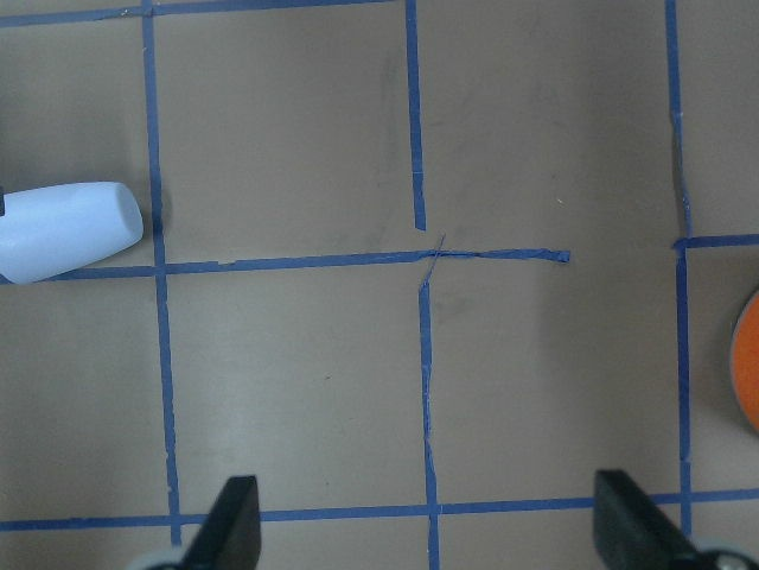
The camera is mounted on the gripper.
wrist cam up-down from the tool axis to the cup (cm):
up 7.2
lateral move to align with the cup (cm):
left 27.3
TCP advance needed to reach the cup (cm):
29.6
